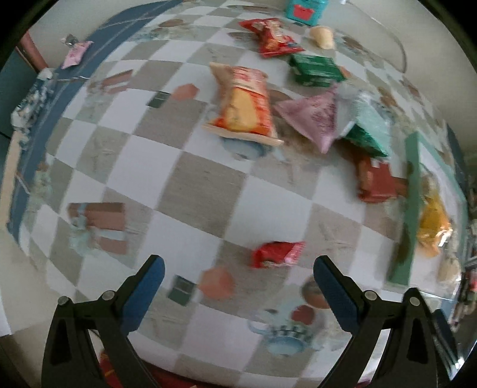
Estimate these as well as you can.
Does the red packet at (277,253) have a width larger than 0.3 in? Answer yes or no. Yes.
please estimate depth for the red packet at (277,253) 5.4 in.
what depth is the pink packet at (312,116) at 5.6 in.
